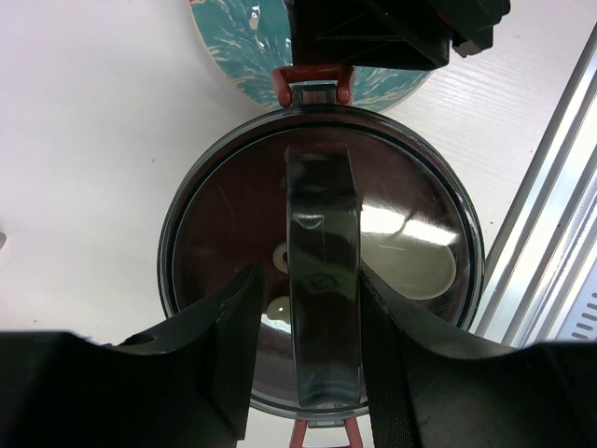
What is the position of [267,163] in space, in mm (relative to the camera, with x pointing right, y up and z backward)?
(-15, 25, -151)

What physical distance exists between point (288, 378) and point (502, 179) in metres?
0.271

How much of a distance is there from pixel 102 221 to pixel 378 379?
0.312 meters

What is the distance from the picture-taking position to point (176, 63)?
30.5cm

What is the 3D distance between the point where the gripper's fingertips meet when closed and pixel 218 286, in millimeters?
46

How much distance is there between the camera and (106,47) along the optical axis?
30.1 centimetres

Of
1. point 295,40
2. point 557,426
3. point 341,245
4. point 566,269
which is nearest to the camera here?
point 557,426

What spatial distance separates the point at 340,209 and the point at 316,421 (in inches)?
4.50

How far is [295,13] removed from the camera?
0.130 meters

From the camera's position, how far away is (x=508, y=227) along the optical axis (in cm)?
33.9

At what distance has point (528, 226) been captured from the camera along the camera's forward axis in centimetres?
33.9

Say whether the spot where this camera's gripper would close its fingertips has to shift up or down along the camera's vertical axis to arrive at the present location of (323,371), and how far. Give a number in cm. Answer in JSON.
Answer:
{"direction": "down", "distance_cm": 3.5}

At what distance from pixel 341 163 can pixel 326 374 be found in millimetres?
78

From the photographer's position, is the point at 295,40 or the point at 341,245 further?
the point at 295,40

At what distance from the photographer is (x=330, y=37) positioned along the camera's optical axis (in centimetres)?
14.0

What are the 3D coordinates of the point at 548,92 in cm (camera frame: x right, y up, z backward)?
(21.5, 11.6, -31.6)

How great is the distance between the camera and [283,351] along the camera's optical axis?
17.6cm

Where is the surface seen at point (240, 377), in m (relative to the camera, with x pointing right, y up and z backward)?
(-0.018, -0.045, -0.106)

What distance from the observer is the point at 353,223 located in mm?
118

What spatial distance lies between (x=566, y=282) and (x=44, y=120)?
0.503 m

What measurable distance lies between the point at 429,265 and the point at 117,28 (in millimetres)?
309

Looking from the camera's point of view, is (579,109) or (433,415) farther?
(579,109)

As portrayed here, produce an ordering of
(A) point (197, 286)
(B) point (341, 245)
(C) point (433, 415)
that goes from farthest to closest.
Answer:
(A) point (197, 286), (B) point (341, 245), (C) point (433, 415)

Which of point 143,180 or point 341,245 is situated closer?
point 341,245

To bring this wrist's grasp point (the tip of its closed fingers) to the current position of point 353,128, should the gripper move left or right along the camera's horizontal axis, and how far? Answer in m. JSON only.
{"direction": "right", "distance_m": 0.019}

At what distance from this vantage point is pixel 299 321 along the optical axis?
12.5 cm

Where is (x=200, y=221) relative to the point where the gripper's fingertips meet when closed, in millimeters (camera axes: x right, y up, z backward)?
(-45, 20, -6)
